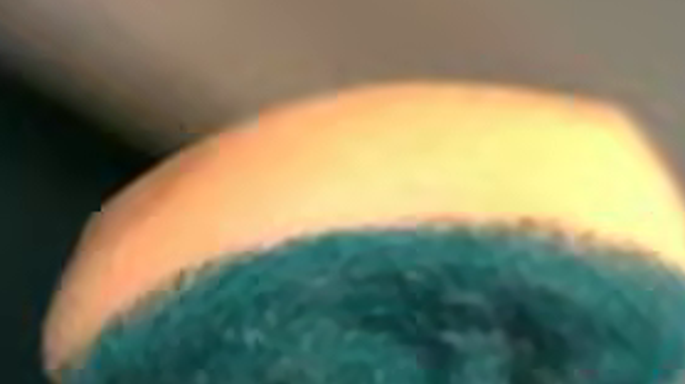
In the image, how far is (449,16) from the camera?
1.528 ft

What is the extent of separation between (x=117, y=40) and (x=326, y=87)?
0.100 m

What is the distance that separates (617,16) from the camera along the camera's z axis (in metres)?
0.473

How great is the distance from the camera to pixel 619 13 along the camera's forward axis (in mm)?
471

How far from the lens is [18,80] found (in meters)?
0.282

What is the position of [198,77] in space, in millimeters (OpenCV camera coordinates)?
(-58, -47, 332)

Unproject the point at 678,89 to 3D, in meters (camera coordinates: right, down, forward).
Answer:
(0.222, -0.068, 0.509)

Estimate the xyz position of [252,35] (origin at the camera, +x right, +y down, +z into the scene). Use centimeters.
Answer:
(-3.9, -7.0, 36.1)

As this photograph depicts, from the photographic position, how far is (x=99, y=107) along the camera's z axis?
29.7cm

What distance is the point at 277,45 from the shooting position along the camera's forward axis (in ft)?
1.203

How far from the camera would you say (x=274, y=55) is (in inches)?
14.31

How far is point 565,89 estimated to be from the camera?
515mm

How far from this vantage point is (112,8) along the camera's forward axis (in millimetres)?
320

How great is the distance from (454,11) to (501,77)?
0.158 ft
